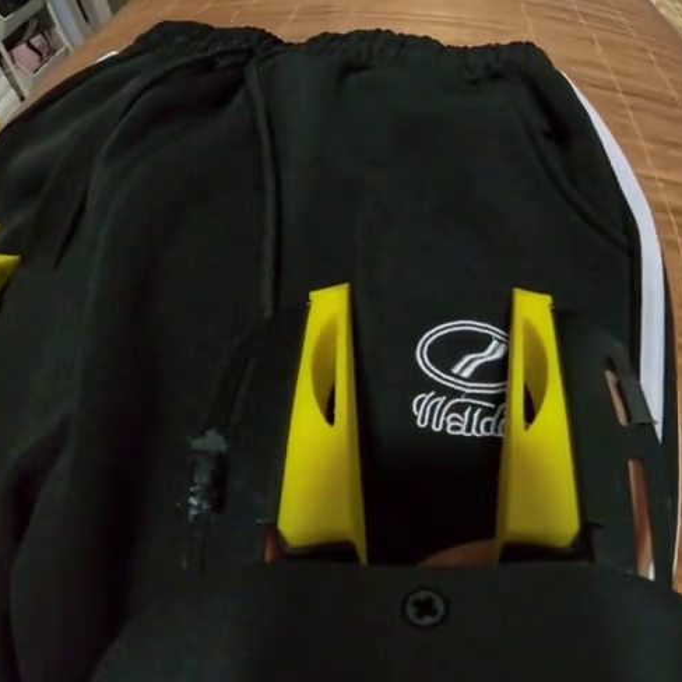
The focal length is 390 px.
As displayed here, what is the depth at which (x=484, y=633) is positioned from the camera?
0.043m

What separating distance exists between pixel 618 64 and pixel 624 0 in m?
0.272

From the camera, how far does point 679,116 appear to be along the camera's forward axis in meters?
0.238

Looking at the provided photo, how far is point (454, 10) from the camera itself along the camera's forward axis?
33.5 cm

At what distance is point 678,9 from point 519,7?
15.36 inches

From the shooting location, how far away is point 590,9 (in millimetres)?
328

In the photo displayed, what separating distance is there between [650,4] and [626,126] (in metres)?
0.442

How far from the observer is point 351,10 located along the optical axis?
1.162 feet

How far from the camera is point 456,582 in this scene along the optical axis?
0.161ft

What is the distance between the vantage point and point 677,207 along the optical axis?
8.02 inches

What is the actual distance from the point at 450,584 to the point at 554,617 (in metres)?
0.016

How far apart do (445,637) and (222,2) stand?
652mm

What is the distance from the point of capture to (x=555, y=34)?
0.302m

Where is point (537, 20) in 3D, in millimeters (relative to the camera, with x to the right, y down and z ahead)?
(207, -376, 317)

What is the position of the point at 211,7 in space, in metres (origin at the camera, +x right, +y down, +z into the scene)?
(-0.207, -0.440, 0.410)

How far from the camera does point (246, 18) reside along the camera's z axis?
0.377 metres

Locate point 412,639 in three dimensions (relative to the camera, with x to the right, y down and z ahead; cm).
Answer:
(0.7, 4.1, 4.4)
